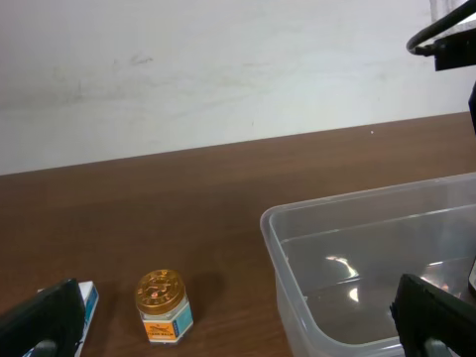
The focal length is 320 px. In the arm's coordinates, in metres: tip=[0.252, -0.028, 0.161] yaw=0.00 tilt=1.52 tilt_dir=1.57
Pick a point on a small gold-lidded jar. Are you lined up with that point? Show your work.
Small gold-lidded jar: pixel (163, 302)
Spot straight below the gripper: below the picture
Error right in the picture ≈ -0.068 m
Error up in the picture ≈ 0.103 m
Picture right, in the arm's axes = (cos(yaw), sin(yaw)) = (cos(0.00), sin(0.00)) = (1.000, 0.000)
Picture up, in the arm's axes = (-sin(yaw), cos(yaw)) = (0.000, 1.000)
Move = error right * picture right + error up * picture up = -0.068 * (1.000, 0.000) + 0.103 * (0.000, 1.000) = (-0.068, 0.103) m
Target = tip + move = (0.252, -0.028) + (-0.068, 0.103) = (0.184, 0.075) m
Distance to move = sqrt((-0.068)^2 + 0.103^2) = 0.123 m
Lined up (within 0.02 m)? 0.123 >= 0.02, so no
